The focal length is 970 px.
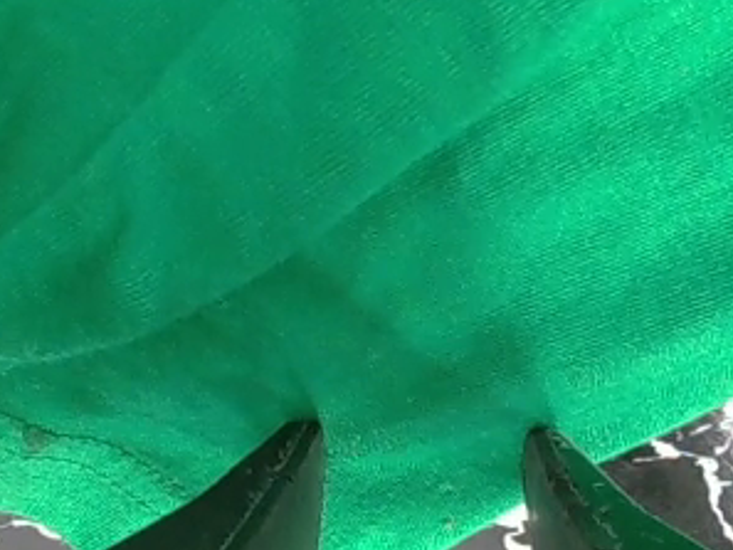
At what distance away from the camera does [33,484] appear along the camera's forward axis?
138mm

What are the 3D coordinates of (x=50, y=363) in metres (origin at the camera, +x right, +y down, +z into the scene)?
(-0.040, 0.011, 0.124)

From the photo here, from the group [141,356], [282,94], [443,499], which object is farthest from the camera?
[443,499]

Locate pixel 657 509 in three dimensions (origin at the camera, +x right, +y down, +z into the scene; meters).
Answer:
(0.051, 0.041, 0.165)

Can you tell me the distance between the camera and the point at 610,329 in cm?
12.5

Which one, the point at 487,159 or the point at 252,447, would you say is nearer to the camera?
the point at 487,159

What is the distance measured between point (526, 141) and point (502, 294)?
2.2cm

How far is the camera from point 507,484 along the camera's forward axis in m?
0.149

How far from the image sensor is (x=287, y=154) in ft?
0.326

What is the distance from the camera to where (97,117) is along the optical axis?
0.105 metres

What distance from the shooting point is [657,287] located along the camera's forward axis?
0.122 m

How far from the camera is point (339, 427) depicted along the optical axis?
13.8cm

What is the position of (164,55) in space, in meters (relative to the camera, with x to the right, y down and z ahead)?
(-0.020, -0.022, 0.101)

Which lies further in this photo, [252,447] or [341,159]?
[252,447]

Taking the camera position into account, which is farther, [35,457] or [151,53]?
[35,457]

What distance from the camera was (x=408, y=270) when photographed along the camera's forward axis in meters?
0.121

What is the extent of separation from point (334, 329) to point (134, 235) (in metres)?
0.032

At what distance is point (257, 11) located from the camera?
0.093 meters

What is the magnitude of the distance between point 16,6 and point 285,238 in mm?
35

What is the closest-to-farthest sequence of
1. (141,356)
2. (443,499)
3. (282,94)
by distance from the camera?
(282,94) → (141,356) → (443,499)

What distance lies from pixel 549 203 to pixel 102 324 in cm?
5.4

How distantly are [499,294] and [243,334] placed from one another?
3.4cm

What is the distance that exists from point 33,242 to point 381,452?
0.060m
